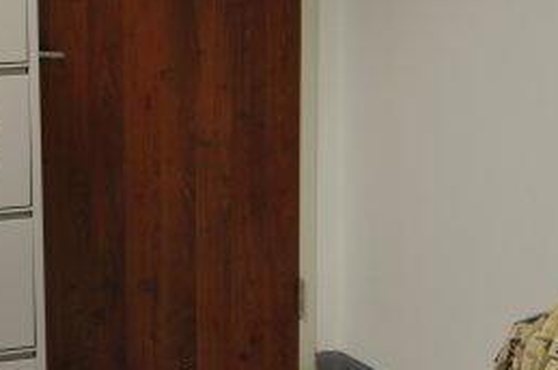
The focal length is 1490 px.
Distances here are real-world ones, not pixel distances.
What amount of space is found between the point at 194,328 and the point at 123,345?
247mm

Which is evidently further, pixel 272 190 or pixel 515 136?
pixel 272 190

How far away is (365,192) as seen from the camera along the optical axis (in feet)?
15.4

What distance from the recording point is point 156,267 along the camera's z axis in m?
4.61

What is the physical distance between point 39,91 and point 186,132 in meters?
0.58

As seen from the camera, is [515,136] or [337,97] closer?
[515,136]

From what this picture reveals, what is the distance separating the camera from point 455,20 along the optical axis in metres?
4.20

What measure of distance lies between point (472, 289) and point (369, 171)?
0.61 metres

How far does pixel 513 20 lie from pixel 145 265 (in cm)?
137

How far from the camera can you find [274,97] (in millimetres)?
4676

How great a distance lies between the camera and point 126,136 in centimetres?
447

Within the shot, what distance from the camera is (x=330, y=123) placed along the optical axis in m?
4.78

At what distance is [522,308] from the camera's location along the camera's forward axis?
4.03 metres

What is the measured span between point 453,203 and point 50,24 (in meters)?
1.26

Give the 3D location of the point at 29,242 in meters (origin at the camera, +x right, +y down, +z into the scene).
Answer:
(-0.67, 0.15, 3.96)

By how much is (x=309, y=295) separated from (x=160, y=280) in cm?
52

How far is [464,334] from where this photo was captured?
428 centimetres

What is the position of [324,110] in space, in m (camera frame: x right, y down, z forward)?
(0.14, -0.24, 4.77)

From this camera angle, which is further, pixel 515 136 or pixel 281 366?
pixel 281 366

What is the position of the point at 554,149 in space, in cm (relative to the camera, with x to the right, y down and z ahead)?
(69, -9, 387)

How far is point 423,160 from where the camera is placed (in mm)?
4401
